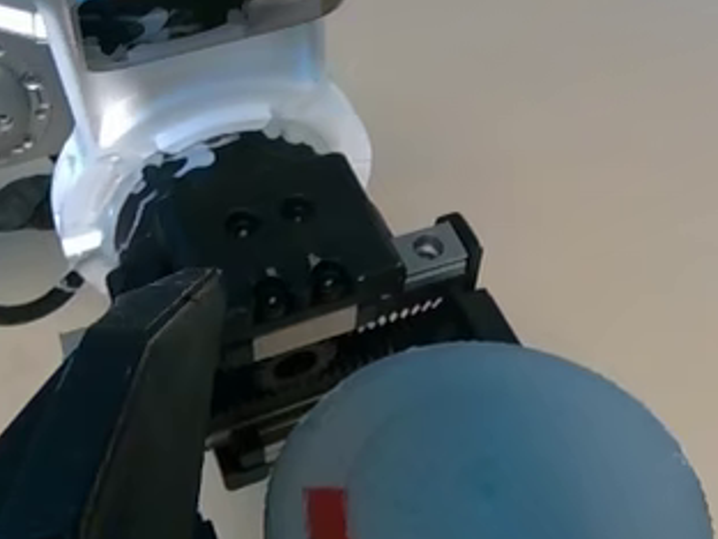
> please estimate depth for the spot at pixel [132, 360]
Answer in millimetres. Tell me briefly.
96 mm, roughly.
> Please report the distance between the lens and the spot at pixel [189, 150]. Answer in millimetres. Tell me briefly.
Close to 174 mm.
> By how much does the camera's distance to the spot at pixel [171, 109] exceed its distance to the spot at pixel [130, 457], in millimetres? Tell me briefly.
Just about 86 mm.
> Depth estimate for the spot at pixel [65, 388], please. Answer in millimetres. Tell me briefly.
Roughly 95 mm.
